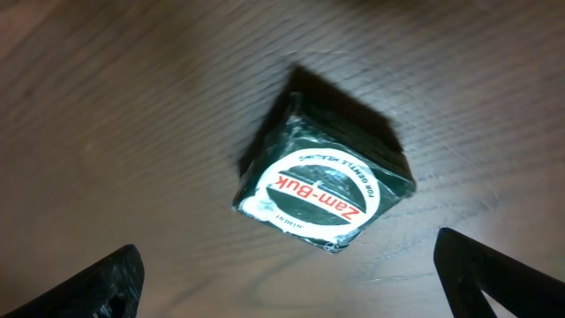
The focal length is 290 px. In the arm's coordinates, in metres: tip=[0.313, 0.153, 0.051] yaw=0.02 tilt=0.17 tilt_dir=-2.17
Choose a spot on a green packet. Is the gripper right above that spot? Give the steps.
Green packet: pixel (327, 177)
Where the gripper would land: (289, 188)
Error right in the picture ≈ 0.016 m
Error up in the picture ≈ 0.007 m
Picture right, in the arm's axes = (cos(yaw), sin(yaw)) = (cos(0.02), sin(0.02)) = (1.000, 0.020)
Picture up, in the arm's axes = (-sin(yaw), cos(yaw)) = (-0.020, 1.000)
Move = error right · picture right + error up · picture up = 0.016 · (1.000, 0.020) + 0.007 · (-0.020, 1.000) = (0.016, 0.007) m
Goal = tip + move = (0.313, 0.153) + (0.016, 0.007) = (0.329, 0.160) m
Length of the move = √(0.016² + 0.007²) = 0.017 m
Lined up (within 0.02 m)? 0.017 < 0.02, so yes
